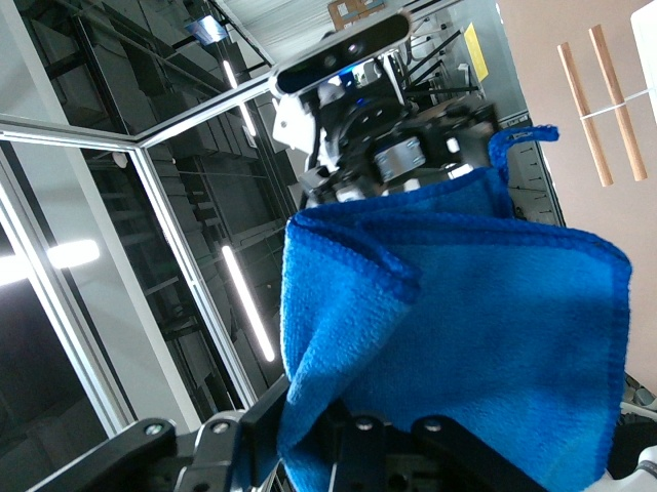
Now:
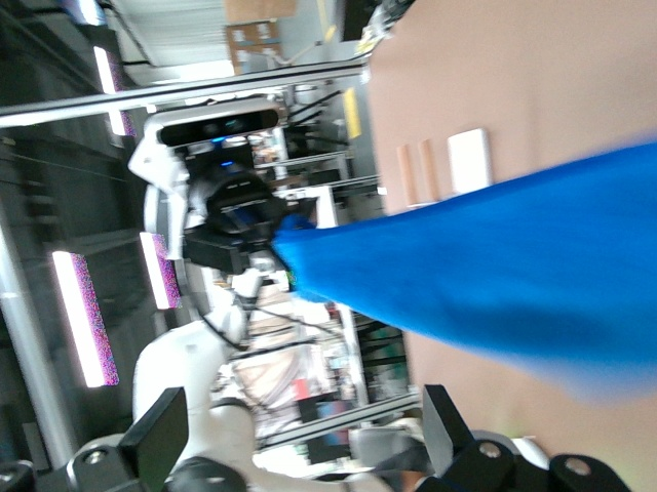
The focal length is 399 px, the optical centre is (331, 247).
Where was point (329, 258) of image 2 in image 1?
moved
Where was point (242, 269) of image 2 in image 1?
moved
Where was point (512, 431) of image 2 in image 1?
out of view
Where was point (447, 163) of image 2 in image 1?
[626, 54]
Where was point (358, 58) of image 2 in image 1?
out of view
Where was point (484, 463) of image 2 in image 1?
on the gripper
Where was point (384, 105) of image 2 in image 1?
[522, 14]
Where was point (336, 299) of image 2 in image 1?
moved
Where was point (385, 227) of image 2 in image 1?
moved
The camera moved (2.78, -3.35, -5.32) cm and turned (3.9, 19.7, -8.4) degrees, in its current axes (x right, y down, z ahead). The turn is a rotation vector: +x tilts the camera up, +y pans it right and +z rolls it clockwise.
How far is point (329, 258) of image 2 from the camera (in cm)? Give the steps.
In image 1: it moved, so can't triangulate
Depth by eye ≈ 27.1 cm
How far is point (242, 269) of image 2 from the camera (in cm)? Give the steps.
In image 1: it moved, so can't triangulate
Depth by eye ≈ 35.2 cm
